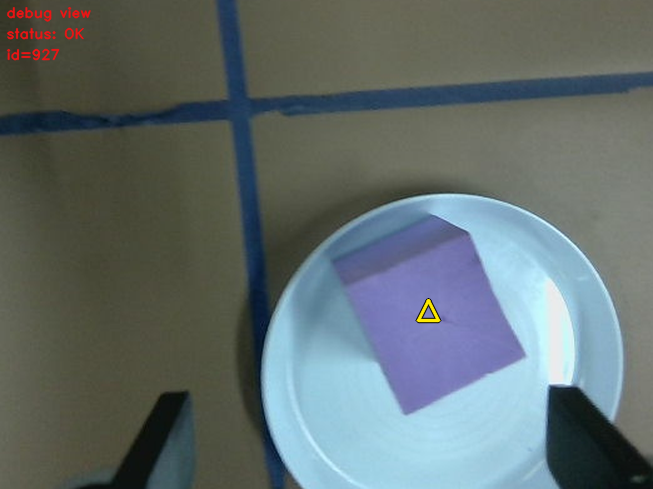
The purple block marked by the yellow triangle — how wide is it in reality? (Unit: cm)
6.2 centimetres.
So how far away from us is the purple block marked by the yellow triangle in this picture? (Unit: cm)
26.4 centimetres.
